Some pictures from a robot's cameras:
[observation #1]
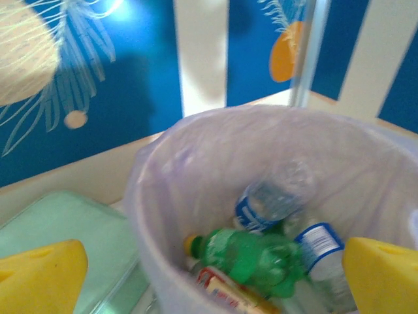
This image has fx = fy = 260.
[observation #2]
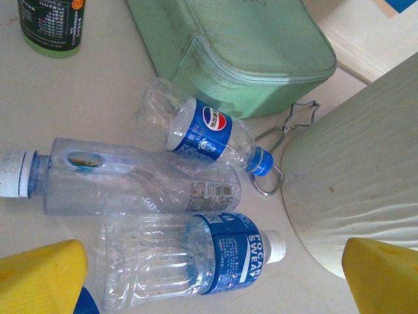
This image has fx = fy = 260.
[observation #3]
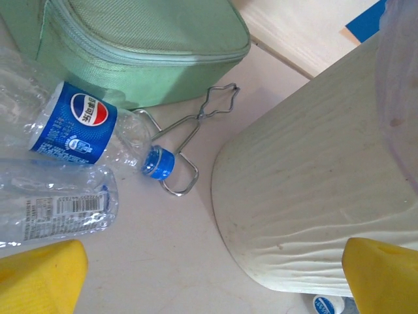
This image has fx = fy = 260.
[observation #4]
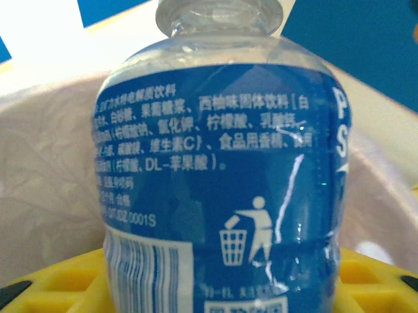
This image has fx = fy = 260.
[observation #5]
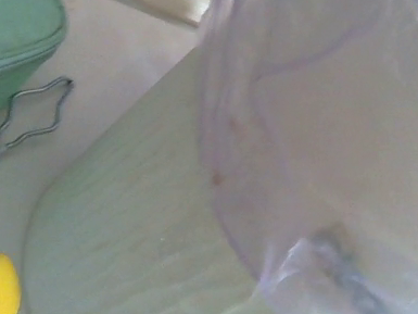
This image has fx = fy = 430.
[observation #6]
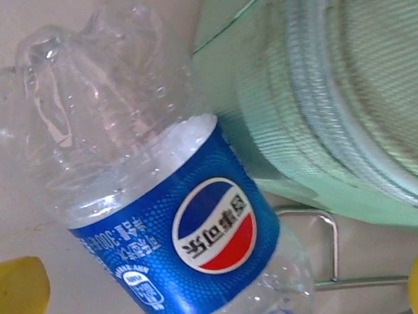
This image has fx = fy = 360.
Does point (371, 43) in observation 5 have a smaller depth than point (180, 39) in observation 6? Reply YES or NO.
YES
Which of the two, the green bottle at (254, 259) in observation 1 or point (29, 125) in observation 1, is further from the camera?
point (29, 125) in observation 1
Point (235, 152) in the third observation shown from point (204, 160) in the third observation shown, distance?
about 45 millimeters
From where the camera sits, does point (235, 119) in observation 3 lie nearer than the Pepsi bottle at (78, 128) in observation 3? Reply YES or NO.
NO
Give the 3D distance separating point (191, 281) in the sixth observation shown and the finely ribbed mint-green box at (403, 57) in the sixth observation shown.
about 80 millimeters
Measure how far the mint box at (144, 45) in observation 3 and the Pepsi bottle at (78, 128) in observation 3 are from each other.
about 79 millimeters
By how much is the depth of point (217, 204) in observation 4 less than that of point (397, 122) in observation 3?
104 millimeters
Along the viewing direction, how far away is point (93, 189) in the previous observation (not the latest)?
about 264 millimeters
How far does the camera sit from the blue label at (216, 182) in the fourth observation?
about 50 millimeters
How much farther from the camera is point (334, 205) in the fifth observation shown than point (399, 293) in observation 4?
92 millimeters
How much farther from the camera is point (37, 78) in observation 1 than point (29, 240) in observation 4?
221 millimeters
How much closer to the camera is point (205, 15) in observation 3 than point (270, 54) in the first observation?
399 millimeters
